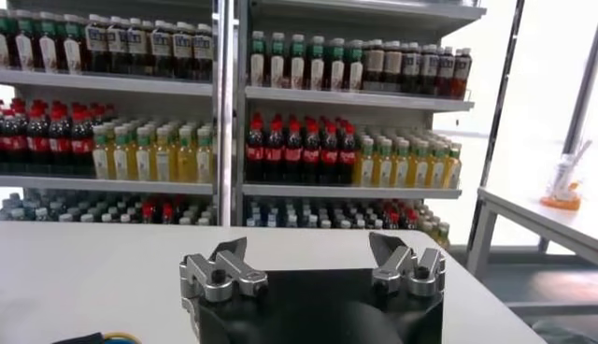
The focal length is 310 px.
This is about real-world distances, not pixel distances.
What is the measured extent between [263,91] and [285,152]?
9.44 inches

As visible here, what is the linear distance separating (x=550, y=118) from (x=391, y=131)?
1171mm

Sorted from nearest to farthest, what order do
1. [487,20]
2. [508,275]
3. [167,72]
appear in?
[167,72], [487,20], [508,275]

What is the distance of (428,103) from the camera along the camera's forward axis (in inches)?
46.26

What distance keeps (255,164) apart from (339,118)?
47.9cm

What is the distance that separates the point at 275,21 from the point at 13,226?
1.152 meters

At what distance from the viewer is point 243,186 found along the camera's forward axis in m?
1.142

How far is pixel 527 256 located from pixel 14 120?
114.38 inches

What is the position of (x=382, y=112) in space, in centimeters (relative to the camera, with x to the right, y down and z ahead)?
(38.9, -30.6, 150.5)

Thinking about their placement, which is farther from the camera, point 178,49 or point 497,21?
point 497,21

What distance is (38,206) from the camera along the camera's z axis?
1.174 metres

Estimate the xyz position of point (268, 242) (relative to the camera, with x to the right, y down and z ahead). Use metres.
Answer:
(-0.065, 0.127, 0.591)

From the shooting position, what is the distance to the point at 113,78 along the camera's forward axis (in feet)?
3.422

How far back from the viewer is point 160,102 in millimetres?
1385

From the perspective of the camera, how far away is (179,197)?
4.298ft

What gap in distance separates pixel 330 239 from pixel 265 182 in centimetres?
60.4

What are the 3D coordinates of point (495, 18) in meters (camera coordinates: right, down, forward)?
(0.997, -0.811, 1.584)

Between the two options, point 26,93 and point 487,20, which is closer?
point 26,93

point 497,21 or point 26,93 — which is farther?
point 497,21

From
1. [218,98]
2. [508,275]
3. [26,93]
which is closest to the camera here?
[218,98]

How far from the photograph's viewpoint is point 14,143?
1061mm

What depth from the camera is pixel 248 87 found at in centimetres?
107.3

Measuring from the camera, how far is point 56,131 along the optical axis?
1070 mm
